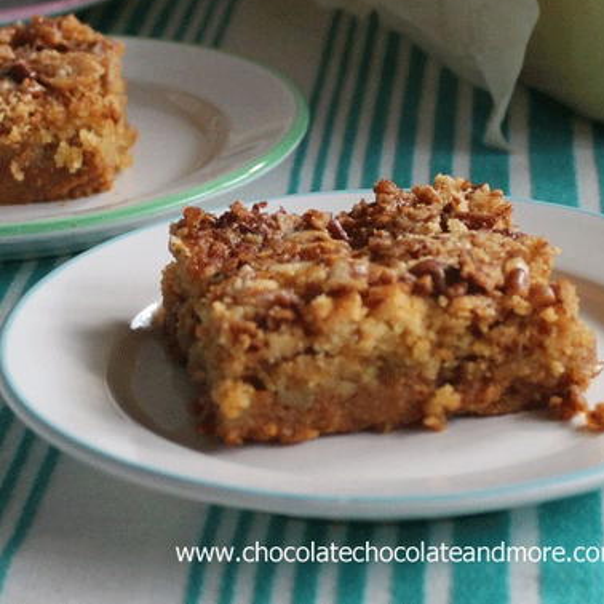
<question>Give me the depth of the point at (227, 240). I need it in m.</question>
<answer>0.524 m.</answer>
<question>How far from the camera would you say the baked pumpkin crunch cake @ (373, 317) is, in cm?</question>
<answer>49.0 cm.</answer>
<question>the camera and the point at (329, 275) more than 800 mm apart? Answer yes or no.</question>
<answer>No.</answer>
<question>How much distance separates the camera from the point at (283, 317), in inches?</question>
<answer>19.2 in.</answer>
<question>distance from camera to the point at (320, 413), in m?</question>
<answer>0.493 m.</answer>
